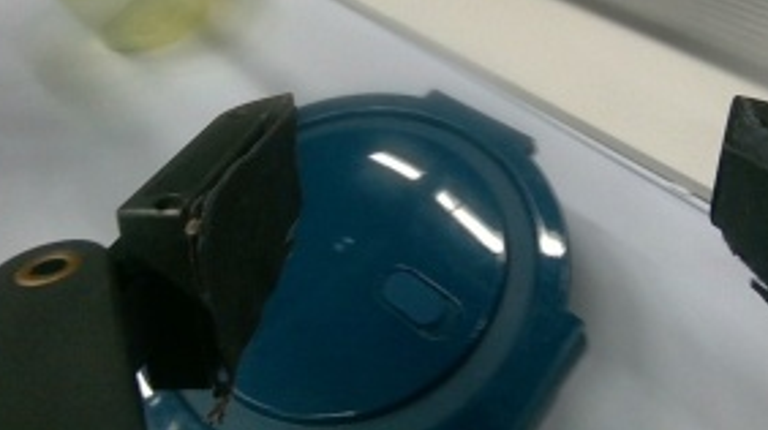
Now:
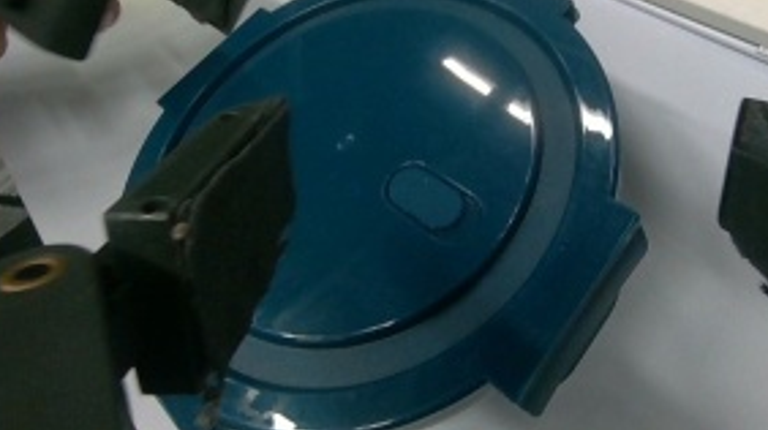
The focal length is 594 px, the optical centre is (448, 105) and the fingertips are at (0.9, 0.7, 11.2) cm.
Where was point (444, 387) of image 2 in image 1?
out of view
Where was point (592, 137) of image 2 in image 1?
[548, 255]
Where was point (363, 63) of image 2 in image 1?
[358, 175]
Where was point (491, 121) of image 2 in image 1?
[468, 236]
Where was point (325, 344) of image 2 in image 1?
[324, 421]
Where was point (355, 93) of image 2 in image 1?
[351, 201]
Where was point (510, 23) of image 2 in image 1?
[483, 153]
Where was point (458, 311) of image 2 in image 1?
[440, 396]
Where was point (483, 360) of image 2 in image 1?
out of view
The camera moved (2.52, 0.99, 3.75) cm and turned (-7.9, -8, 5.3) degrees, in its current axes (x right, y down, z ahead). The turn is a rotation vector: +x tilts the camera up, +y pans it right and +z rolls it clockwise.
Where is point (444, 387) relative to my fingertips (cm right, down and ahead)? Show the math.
In image 1: out of view, so can't triangulate
Depth by eye: about 12.5 cm
Right of the camera = (x - centre x) * depth / focal length = (444 - 448) * 12.5 / 594 = -0.1 cm
Down from the camera = (y - centre y) * depth / focal length = (387 - 105) * 12.5 / 594 = 5.9 cm
Offset = (right, down, depth) - fingertips = (-0.1, 5.9, 12.5) - (0.9, 0.7, 11.2) = (-1.0, 5.2, 1.3) cm
Would the fingertips close on that exact spot? no
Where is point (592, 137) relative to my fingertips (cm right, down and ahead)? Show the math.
In image 1: (548, 255)
Lens distortion: small
Corrected for the turn = (548, 255) rotated by (7.9, 8, -5.3) degrees = (642, 160)
Parallax in x = 642 - 592 = 50 px
Pixels from centre = 642 - 448 = 194 px
Depth = (focal length * move right - pixels from centre * move ahead) / parallax = (594 * 2.52 - 194 * 3.75) / 50 = (1496.88 - 727.5) / 50 = 769.38 / 50 = 15.4 cm
Right of the camera = (x - centre x) * depth / focal length = (592 - 448) * 15.4 / 594 = 3.7 cm
Down from the camera = (y - centre y) * depth / focal length = (137 - 105) * 15.4 / 594 = 0.8 cm
Offset = (right, down, depth) - fingertips = (3.7, 0.8, 15.4) - (0.9, 0.7, 11.2) = (2.8, 0.1, 4.2) cm
Would the fingertips close on that exact spot? no
